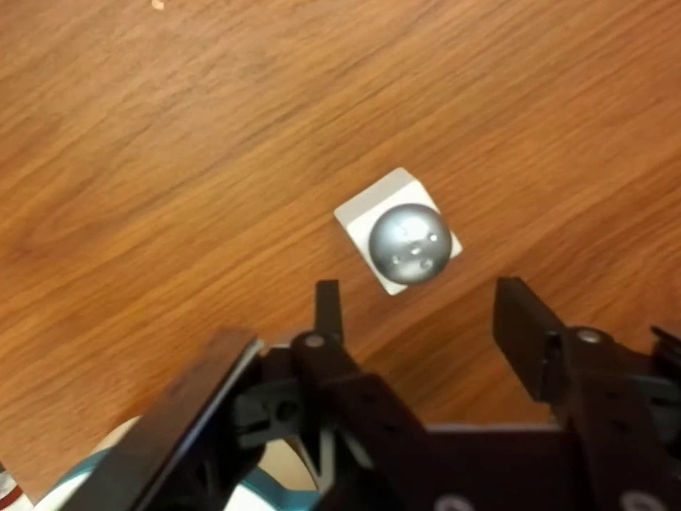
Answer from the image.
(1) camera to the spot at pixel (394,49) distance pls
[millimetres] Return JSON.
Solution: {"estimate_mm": 218}
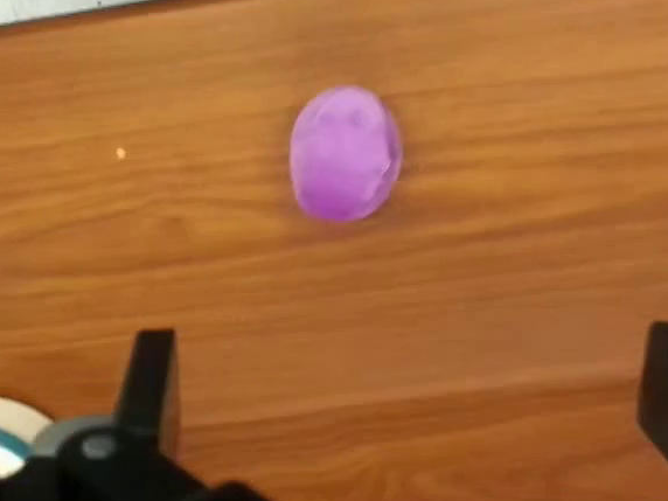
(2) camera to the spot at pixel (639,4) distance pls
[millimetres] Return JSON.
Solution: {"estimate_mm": 442}
